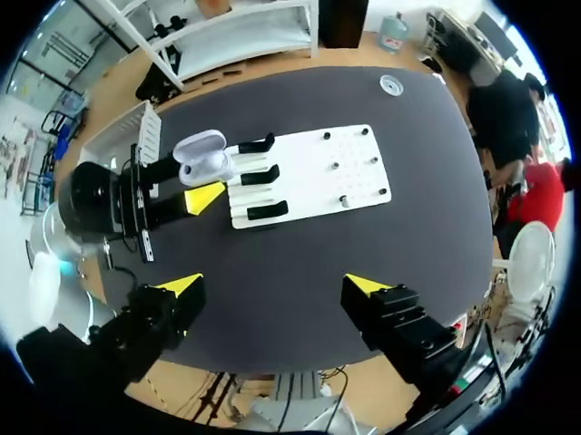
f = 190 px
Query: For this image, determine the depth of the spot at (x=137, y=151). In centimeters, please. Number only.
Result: 17.0
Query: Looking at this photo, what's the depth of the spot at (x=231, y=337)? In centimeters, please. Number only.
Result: 32.1
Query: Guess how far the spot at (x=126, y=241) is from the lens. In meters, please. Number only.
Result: 0.363
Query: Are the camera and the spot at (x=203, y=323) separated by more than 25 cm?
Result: Yes
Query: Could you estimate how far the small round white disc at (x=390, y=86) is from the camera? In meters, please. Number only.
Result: 0.339
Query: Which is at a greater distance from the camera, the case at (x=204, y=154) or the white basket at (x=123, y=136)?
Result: white basket
